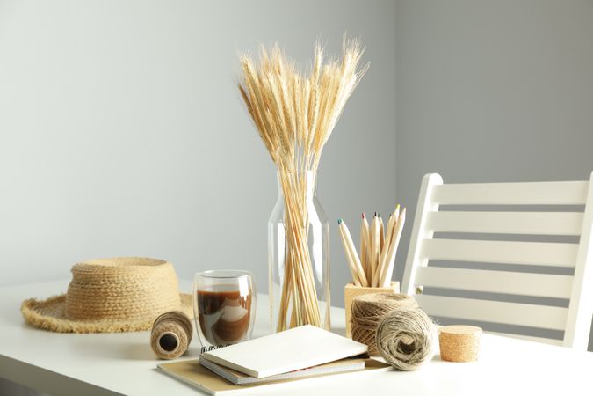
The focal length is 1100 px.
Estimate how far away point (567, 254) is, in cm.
181.3
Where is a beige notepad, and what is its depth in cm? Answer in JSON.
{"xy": [285, 351], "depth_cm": 141.9}
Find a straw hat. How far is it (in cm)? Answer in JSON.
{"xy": [111, 297], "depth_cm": 170.2}
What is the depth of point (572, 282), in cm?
178.7
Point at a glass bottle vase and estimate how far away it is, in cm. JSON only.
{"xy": [298, 255], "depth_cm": 156.2}
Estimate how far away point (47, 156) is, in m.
2.297
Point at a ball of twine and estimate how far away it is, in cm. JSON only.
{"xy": [374, 315], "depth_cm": 147.7}
